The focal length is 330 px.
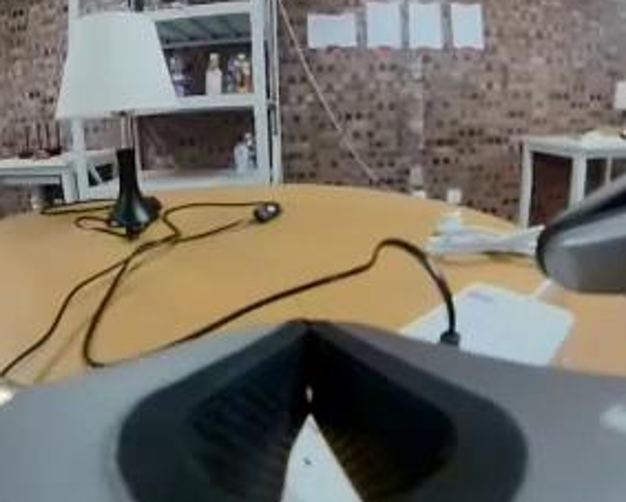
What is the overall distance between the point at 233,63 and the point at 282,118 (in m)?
0.502

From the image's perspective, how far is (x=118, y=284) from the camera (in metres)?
0.326

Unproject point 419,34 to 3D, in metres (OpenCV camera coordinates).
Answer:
(0.622, -1.171, 1.547)

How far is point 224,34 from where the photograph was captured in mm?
1457

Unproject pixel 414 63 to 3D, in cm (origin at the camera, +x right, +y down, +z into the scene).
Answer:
(59.2, -101.8, 161.4)

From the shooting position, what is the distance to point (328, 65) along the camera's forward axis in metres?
1.608

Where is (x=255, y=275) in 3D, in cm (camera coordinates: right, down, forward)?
(-6.1, 2.7, 35.9)

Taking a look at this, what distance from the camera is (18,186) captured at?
1680 millimetres

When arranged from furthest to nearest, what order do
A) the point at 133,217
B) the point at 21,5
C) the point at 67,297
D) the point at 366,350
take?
the point at 21,5 → the point at 133,217 → the point at 67,297 → the point at 366,350

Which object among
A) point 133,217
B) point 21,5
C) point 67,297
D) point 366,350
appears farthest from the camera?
point 21,5

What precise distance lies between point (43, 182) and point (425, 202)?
175.1 centimetres

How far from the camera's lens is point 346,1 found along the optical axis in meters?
1.461

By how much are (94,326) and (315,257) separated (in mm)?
244

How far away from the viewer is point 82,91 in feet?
1.195

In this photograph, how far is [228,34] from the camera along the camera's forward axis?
1461mm

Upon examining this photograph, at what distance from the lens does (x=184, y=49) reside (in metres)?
1.516

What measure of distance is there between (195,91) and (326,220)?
4.931 feet

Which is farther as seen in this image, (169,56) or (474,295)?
(169,56)

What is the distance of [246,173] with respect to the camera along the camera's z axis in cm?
150.4

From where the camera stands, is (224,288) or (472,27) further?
(472,27)

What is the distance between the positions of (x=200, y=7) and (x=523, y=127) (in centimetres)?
193.6

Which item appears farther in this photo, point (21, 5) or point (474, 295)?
point (21, 5)

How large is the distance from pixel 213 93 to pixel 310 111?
0.635 m
